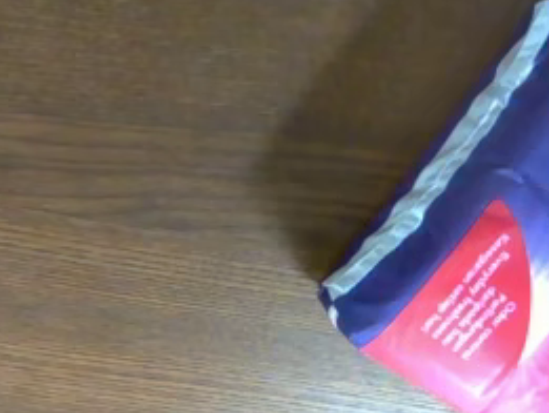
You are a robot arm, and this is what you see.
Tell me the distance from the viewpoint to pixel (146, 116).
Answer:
24.9 centimetres
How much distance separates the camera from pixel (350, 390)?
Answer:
28.9 centimetres
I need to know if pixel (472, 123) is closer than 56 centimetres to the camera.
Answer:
Yep
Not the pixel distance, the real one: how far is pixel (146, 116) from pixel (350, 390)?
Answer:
13.9 centimetres
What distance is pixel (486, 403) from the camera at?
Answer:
23.6 centimetres
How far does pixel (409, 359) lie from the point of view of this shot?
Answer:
23.1 centimetres
